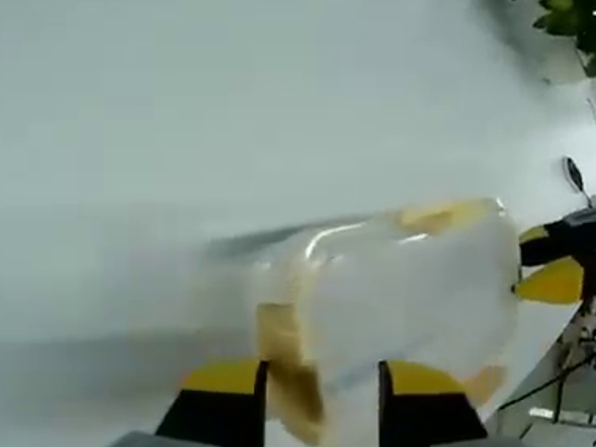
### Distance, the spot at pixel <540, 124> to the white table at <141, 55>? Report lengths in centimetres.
59.8cm

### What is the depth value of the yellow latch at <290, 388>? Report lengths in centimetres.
11.2cm

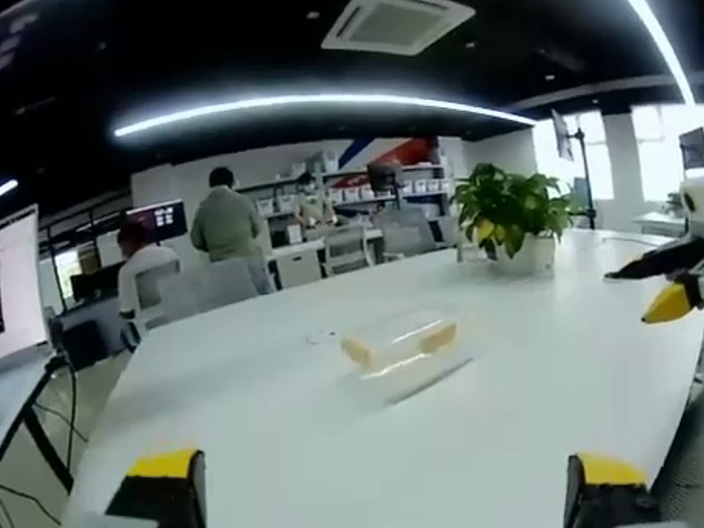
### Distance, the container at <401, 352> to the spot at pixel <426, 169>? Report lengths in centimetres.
688.2cm

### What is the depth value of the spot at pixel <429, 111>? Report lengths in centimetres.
576.4cm

